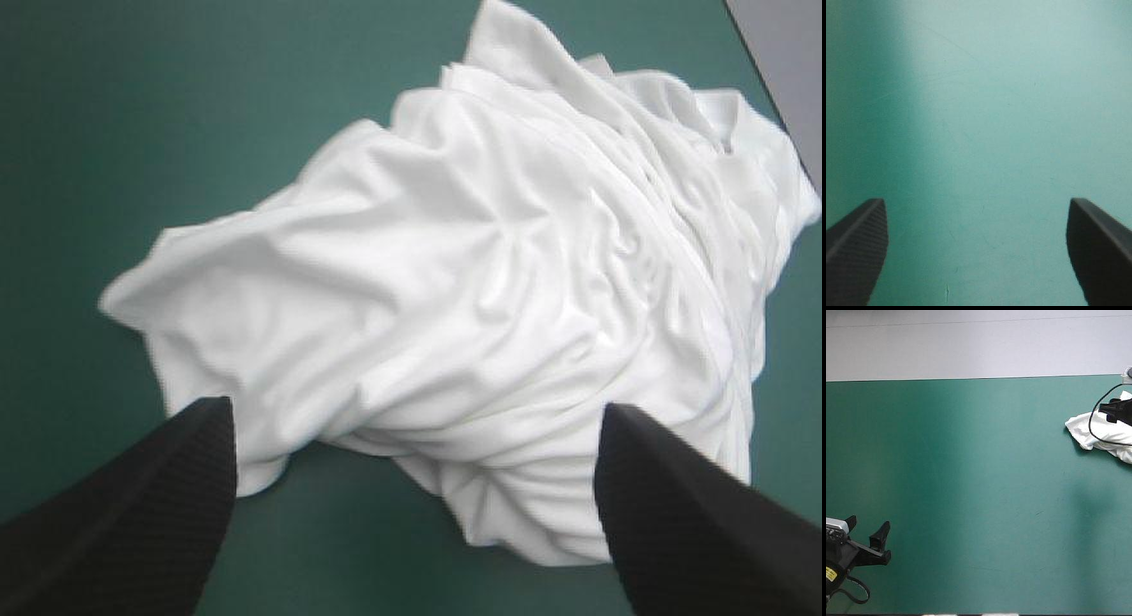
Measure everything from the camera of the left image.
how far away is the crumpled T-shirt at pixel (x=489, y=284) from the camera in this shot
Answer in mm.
239
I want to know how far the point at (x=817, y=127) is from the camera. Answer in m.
0.344
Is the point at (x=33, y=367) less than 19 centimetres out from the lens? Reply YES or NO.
NO.
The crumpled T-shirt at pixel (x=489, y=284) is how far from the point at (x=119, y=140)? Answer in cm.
20.8
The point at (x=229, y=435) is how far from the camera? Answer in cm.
11.9
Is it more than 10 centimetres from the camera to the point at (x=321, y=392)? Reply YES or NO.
YES.
